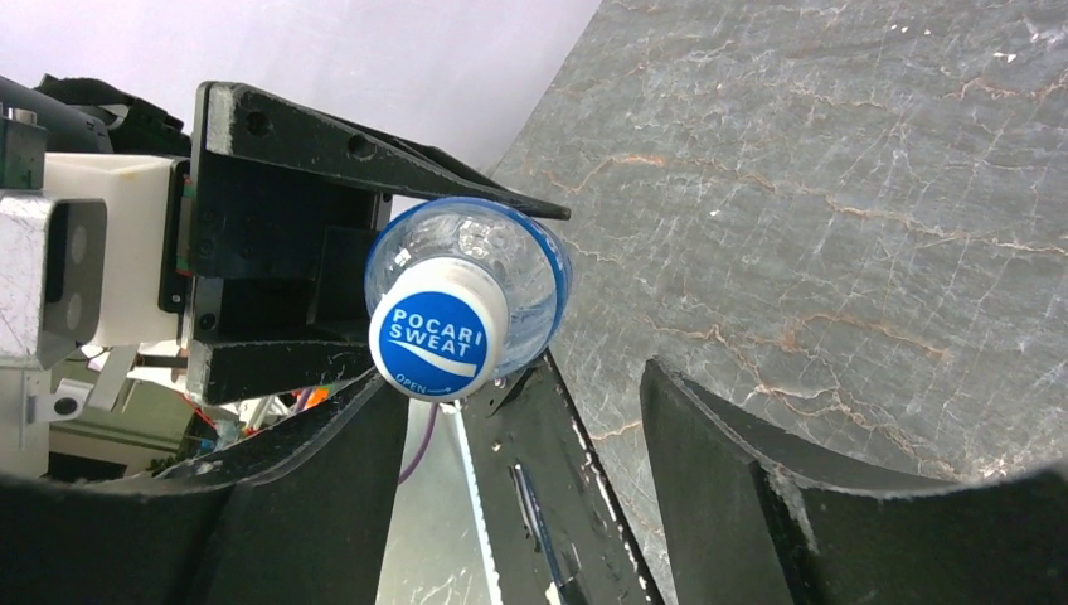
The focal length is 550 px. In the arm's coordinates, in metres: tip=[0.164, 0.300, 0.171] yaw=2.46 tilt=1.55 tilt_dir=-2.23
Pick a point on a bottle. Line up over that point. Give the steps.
Bottle: at (469, 265)
Spot straight below the gripper: (825, 487)
Gap right in the image ≈ 0.015 m, ignoring height (the point only appears left of the landing spot because of the viewpoint)
Gap up in the image ≈ 0.011 m
Image right, in the arm's axes = (cos(yaw), sin(yaw)) = (cos(2.46), sin(2.46)) = (-0.777, 0.630)
Image up, in the arm's axes = (-sin(yaw), cos(yaw)) = (-0.630, -0.777)
Move = gap right * image right + gap up * image up = 0.015 * (-0.777, 0.630) + 0.011 * (-0.630, -0.777) = (-0.019, 0.001) m
New position = tip + move = (0.164, 0.300) + (-0.019, 0.001) = (0.145, 0.301) m
Distance to move = sqrt((-0.019)^2 + 0.001^2) = 0.019 m
Lined up before moving (within 0.02 m)? 0.019 < 0.02, so yes
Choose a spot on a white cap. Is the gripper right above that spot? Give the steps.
White cap: at (438, 320)
Spot straight below the gripper: (825, 487)
Gap right in the image ≈ 0.013 m, ignoring height (the point only appears left of the landing spot because of the viewpoint)
Gap up in the image ≈ -0.007 m, ignoring height (the point only appears above the landing spot because of the viewpoint)
Image right, in the arm's axes = (cos(yaw), sin(yaw)) = (cos(2.46), sin(2.46)) = (-0.777, 0.630)
Image up, in the arm's axes = (-sin(yaw), cos(yaw)) = (-0.630, -0.777)
Move = gap right * image right + gap up * image up = 0.013 * (-0.777, 0.630) + (-0.007) * (-0.630, -0.777) = (-0.006, 0.014) m
New position = tip + move = (0.164, 0.300) + (-0.006, 0.014) = (0.158, 0.314) m
Distance to move = sqrt((-0.006)^2 + 0.014^2) = 0.015 m
Lined up (within 0.02 m)? 0.015 < 0.02, so yes
